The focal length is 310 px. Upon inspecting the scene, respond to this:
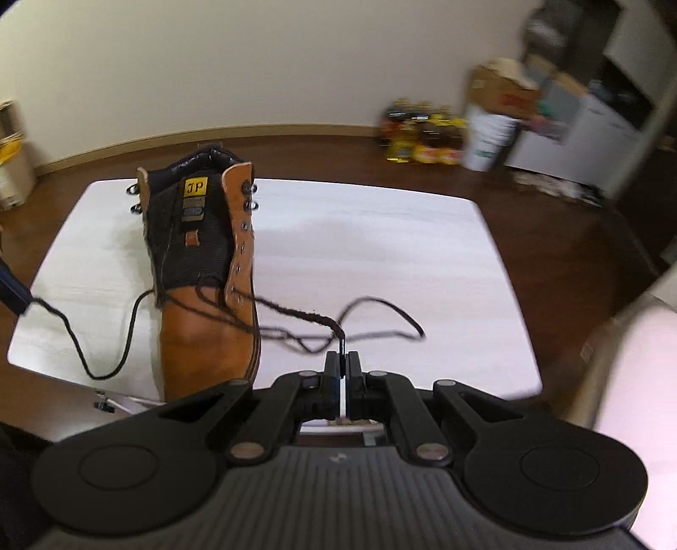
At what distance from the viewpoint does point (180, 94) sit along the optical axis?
1326mm

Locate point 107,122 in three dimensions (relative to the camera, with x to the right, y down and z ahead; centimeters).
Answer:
(-140.2, -98.0, 127.1)

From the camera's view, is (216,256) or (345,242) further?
(345,242)

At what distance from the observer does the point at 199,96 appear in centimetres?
137.3

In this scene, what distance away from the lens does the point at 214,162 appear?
28.8 centimetres

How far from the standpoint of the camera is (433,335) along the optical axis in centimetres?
37.7

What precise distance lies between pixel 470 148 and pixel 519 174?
470 mm

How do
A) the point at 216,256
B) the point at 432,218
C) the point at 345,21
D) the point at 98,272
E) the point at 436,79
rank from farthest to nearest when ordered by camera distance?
the point at 436,79 → the point at 345,21 → the point at 432,218 → the point at 98,272 → the point at 216,256

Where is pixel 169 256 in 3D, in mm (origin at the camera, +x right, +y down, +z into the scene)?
(-162, -28, 259)

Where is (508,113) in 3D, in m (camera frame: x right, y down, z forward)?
(1.004, -1.051, 1.496)

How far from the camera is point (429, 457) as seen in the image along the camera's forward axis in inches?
2.03

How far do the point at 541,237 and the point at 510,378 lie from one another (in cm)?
166.6

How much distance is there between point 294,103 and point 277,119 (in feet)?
0.46

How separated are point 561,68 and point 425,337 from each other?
7.768ft

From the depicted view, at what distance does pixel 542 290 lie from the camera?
1363 millimetres

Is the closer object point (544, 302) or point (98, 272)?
point (98, 272)

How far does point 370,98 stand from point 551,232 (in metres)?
1.41

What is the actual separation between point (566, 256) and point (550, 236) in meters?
0.17

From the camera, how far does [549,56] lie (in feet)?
4.38

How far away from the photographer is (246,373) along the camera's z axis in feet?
0.95

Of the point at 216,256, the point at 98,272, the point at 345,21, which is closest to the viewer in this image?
the point at 216,256

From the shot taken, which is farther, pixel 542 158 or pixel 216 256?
pixel 542 158

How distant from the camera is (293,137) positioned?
1715mm
